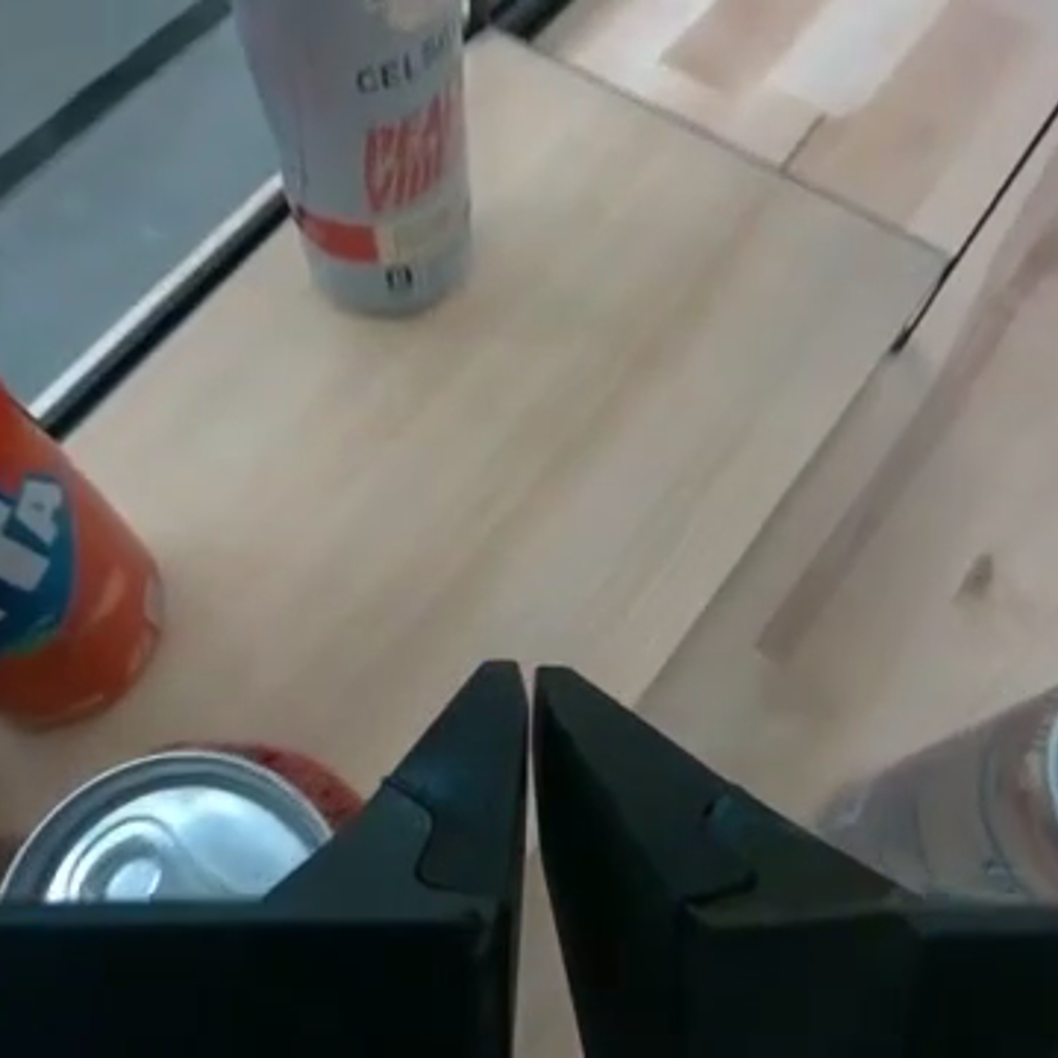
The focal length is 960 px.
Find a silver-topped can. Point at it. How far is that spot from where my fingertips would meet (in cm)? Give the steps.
Where the fingertips would meet: at (528, 704), depth ≈ 11.0 cm
Silver-topped can: at (357, 60), depth ≈ 22.4 cm
Forward = object depth − fingertip depth = 22.4 − 11.0 = 11.4 cm
Right of the fingertips ≈ -3.0 cm
Down from the fingertips ≈ -13.2 cm
Total distance = √(forward² + right² + down²) = √(11.4² + (-3.0)² + (-13.2)²) = 17.7 cm
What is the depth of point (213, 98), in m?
1.581
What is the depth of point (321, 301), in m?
0.324
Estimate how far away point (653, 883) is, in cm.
6.3
